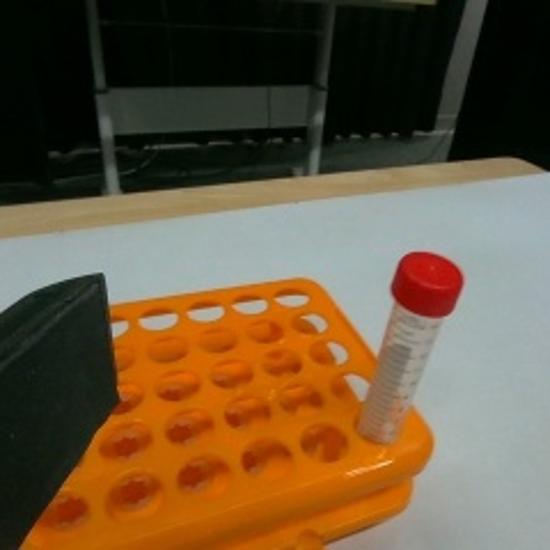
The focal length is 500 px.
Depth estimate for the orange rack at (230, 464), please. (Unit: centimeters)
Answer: 17.3 cm
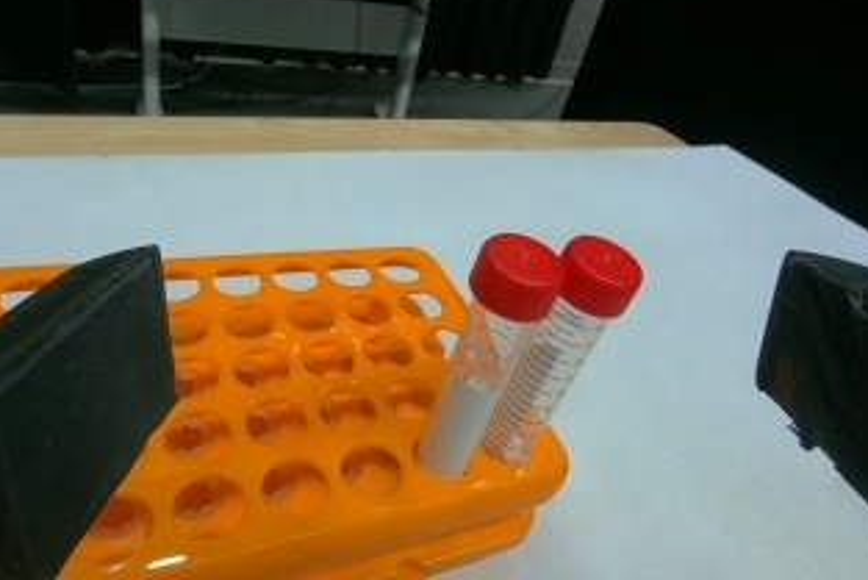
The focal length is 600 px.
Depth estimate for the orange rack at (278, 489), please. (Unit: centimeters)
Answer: 16.7 cm
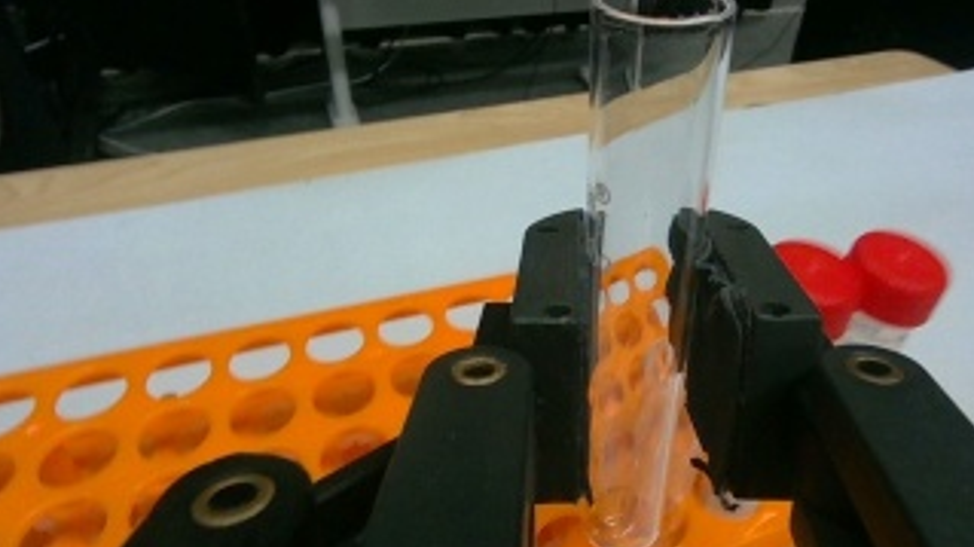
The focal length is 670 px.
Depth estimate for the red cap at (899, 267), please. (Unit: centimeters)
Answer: 14.0 cm
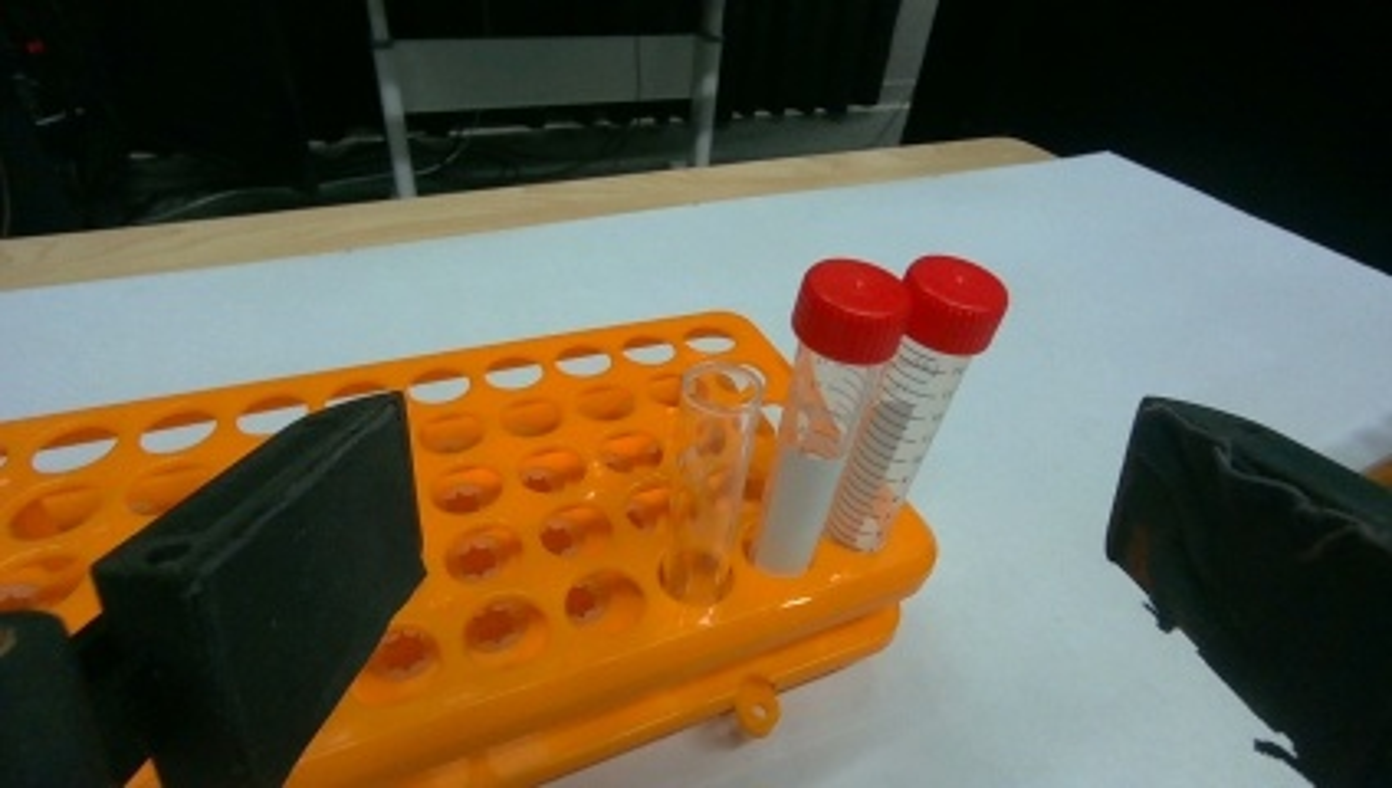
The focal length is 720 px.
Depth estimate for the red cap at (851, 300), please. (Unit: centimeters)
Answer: 12.8 cm
